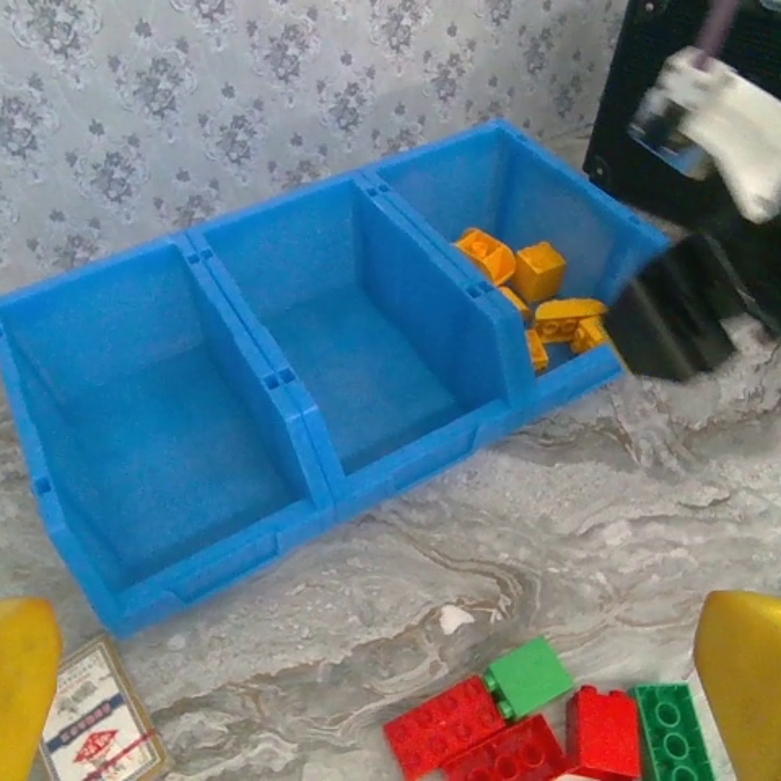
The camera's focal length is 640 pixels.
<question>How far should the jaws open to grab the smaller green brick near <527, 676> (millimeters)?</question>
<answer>That'd be about 43 millimeters.</answer>
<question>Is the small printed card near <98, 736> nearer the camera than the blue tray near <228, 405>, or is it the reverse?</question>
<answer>The small printed card, I think.</answer>
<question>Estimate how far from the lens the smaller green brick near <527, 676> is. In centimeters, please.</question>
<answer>Roughly 36.3 centimeters from the viewpoint.</answer>
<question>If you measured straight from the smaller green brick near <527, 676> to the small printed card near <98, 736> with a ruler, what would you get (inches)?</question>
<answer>I get 9.7 inches.</answer>
